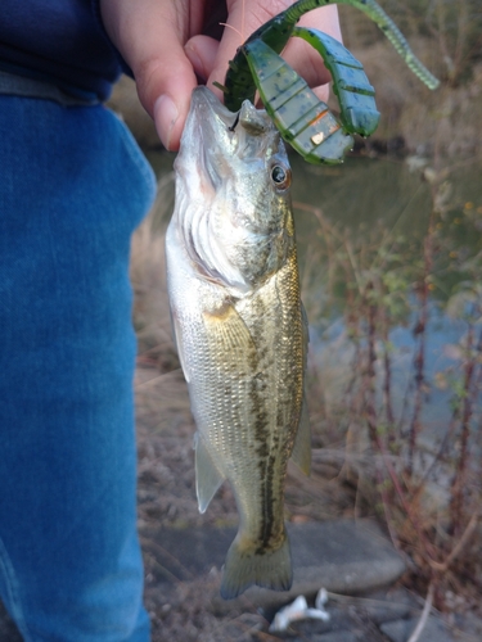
(1) Compared to 0.12 meters, is the fish wider?
Solution: No.
(2) Compared to 0.03 meters, is the green lure tail at pixel (296,108) wider?
Solution: No.
(3) Estimate the actual length of the green lure tail at pixel (296,108). Tell me briefly.
Solution: The estimate for the length of the green lure tail at pixel (296,108) is 0.052 meters.
(4) how long is the fish actually, not in the image
Tell me briefly.
Solution: In the real world, the longest dimension of the fish is about 0.217 meters.
